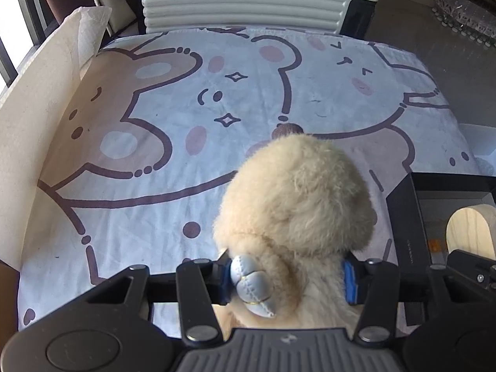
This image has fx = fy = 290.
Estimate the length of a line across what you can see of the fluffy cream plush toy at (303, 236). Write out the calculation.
Physical span ≈ 7.2 cm
Opposite edges: (213, 235), (371, 237)
Span in pixels = √((371 - 213)² + (237 - 235)²) = 158 px
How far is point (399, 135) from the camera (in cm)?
45.3
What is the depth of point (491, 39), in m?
1.186
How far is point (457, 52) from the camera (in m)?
1.072
